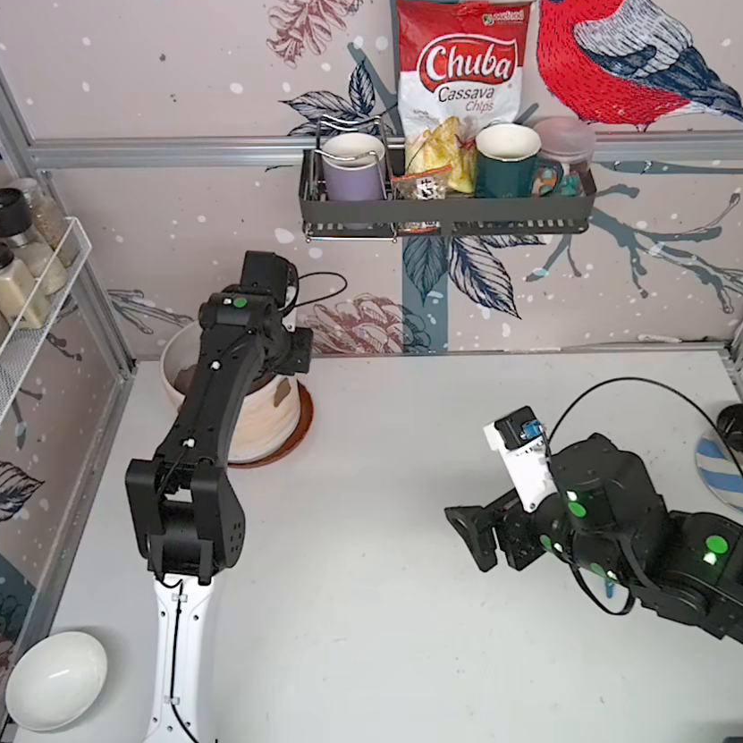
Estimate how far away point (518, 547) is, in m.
0.62
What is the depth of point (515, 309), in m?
1.25
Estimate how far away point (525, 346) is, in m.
1.27
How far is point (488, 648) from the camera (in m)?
0.88
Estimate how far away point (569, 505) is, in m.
0.52
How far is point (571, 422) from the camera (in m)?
0.60
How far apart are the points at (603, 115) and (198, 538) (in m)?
0.82
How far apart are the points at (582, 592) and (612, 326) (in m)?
0.77
